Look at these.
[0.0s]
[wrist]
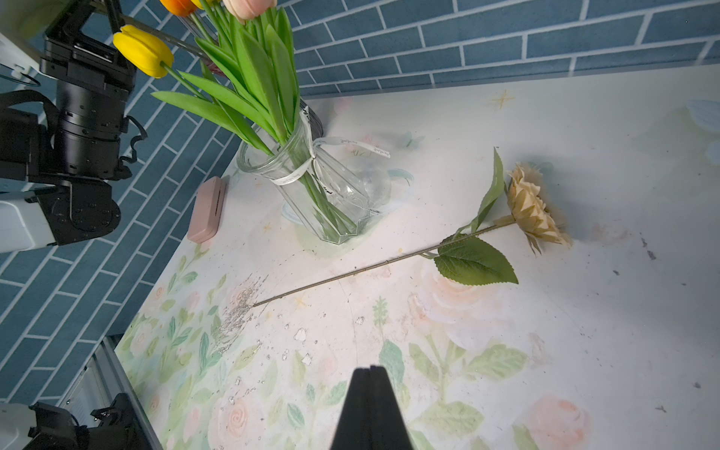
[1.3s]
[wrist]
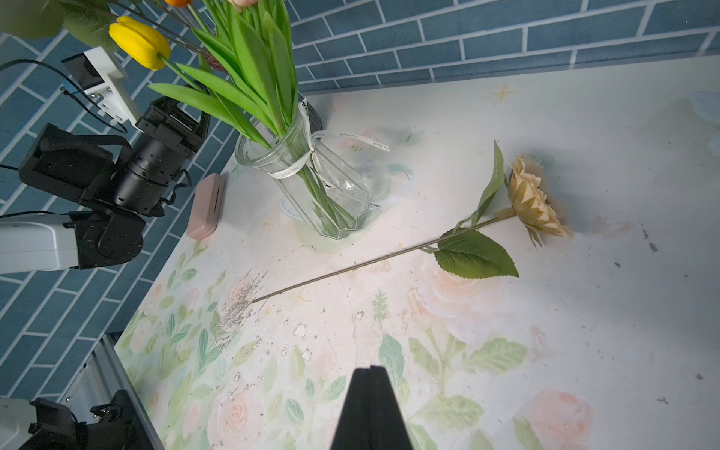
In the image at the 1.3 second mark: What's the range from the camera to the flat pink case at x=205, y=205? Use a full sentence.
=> Along the camera's viewing axis, the flat pink case at x=205, y=205 is 597 millimetres out.
